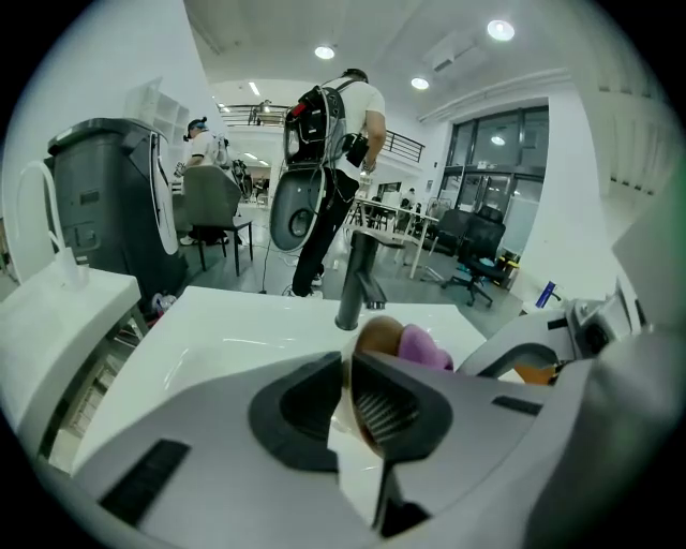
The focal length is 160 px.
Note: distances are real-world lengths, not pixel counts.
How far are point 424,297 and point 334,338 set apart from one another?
1423 millimetres

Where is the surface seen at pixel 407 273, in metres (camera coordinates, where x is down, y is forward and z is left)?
(0.017, 1.850, -0.770)

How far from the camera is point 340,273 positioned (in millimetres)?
1520

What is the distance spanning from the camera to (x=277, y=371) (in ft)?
0.232

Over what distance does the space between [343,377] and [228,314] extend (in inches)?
9.70

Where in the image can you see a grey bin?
[107, 194]

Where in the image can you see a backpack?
(327,139)

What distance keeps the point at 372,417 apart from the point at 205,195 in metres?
1.186

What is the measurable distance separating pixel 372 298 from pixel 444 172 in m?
5.983

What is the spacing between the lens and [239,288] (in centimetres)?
99.6

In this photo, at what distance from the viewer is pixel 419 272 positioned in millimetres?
1944

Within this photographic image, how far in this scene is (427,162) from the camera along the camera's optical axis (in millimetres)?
4418

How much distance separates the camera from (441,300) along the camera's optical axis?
1.436 metres

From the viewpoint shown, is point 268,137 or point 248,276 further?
point 268,137

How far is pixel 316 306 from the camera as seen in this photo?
0.315 m

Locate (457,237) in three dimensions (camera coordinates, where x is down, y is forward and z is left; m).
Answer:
(-0.387, 1.544, -1.253)

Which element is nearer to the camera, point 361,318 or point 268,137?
point 361,318

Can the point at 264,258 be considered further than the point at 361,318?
Yes

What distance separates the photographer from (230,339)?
20.9 cm
